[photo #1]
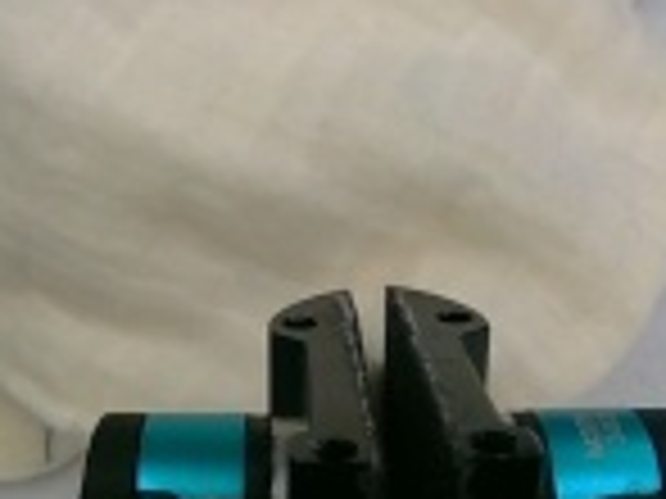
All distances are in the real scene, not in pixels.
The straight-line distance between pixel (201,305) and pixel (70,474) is 0.04 m.
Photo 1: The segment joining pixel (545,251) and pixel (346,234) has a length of 0.03 m.
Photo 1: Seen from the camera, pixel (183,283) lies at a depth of 0.14 m.
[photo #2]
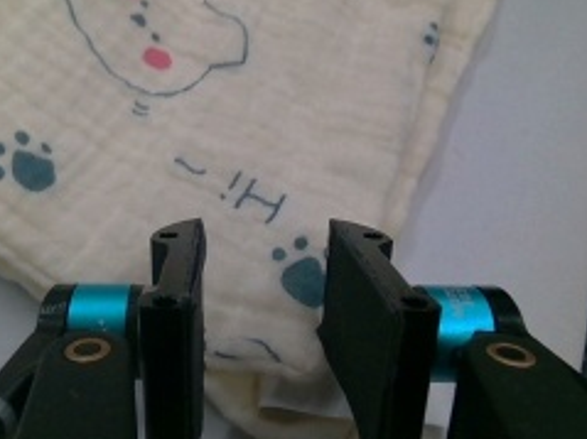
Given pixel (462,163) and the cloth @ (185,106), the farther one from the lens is pixel (462,163).
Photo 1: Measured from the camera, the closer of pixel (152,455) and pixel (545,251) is pixel (152,455).
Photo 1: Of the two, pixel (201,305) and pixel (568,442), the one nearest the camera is pixel (568,442).
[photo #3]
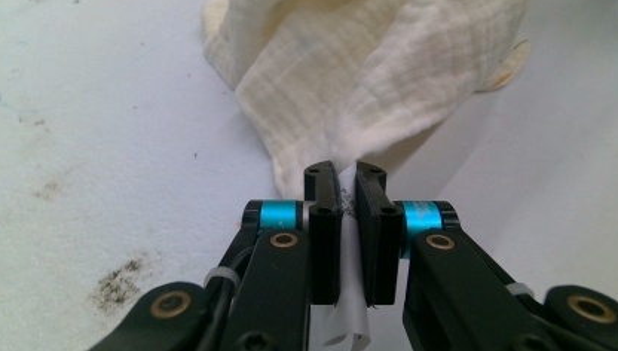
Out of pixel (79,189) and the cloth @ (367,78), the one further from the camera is pixel (79,189).
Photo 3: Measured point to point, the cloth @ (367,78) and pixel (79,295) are 0.15 m apart.
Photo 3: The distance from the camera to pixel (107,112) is 0.20 m.
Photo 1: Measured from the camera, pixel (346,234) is 0.14 m away.
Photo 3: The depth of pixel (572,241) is 0.14 m.
